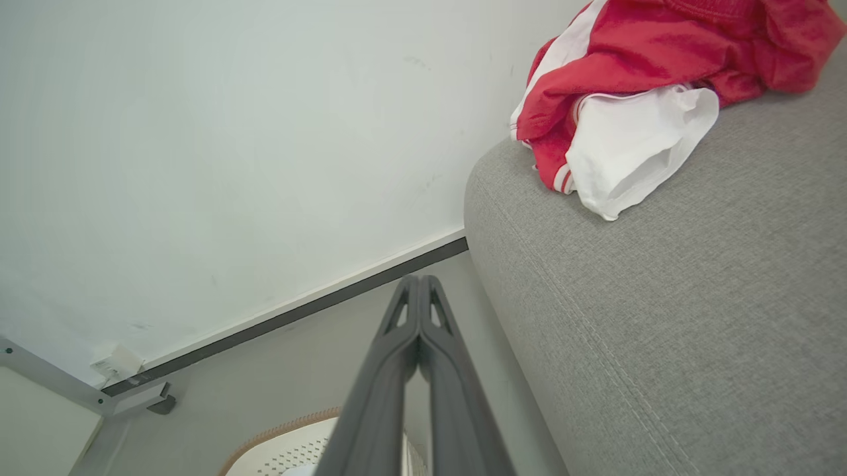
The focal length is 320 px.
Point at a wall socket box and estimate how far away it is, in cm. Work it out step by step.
Position in the image: (119, 365)
Edge pixels: (104, 375), (133, 354)
Apparent span = √((133 - 104)² + (375 - 354)²) = 36 px
True span ≈ 9.9 cm
Distance from the camera = focal length × true span / apparent span = 320 × 9.9 / 36 = 88.0 cm
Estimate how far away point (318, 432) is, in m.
0.478
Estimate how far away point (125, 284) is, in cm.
75.8
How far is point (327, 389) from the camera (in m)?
0.684
